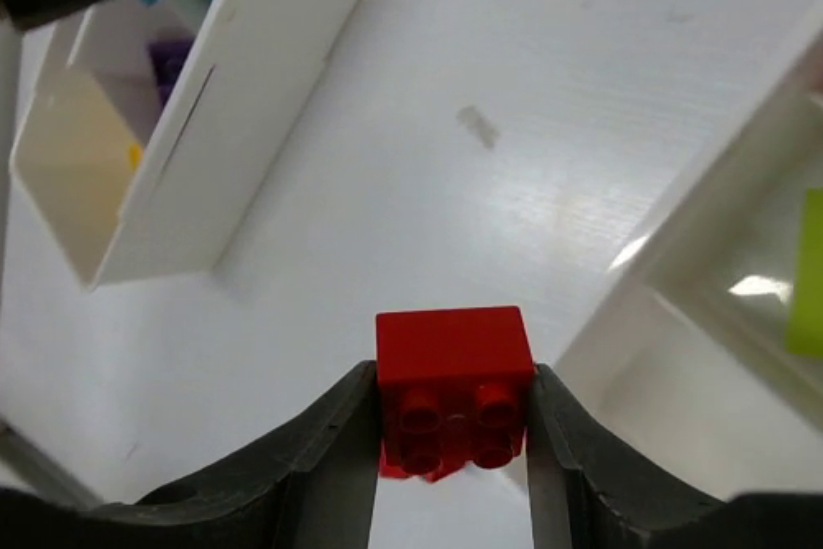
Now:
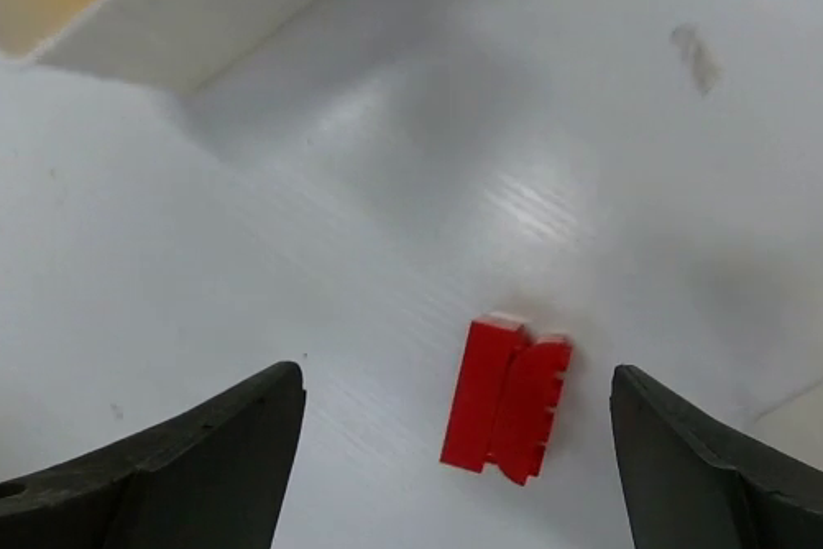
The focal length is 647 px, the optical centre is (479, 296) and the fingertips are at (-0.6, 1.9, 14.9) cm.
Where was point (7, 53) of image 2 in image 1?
[84, 283]
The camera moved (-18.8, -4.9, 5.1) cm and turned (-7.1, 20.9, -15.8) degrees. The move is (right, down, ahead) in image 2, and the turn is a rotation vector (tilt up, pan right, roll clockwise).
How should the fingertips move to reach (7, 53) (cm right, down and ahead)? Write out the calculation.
Same point in image 1: (84, 283)
Lens distortion: small
Without the rotation = (84, 283) rotated by (7.1, -20.9, 15.8) degrees = (-330, -15)
Parallax in x = -330 - 7 = -337 px
Pixels from centre = -330 - 479 = -809 px
Depth = (focal length * move right - pixels from centre * move ahead) / parallax = (647 * (-18.8) - (-809) * 5.1) / (-337) = (-12163.6 - (-4125.9)) / (-337) = -8037.7 / (-337) = 23.9 cm
Right of the camera ~ -17.7 cm
Down from the camera ~ -9.1 cm
Offset = (right, down, depth) - fingertips = (-17.7, -9.1, 23.9) - (-0.6, 1.9, 14.9) = (-17.1, -11.0, 9.0) cm
Would the fingertips close on that exact spot? no
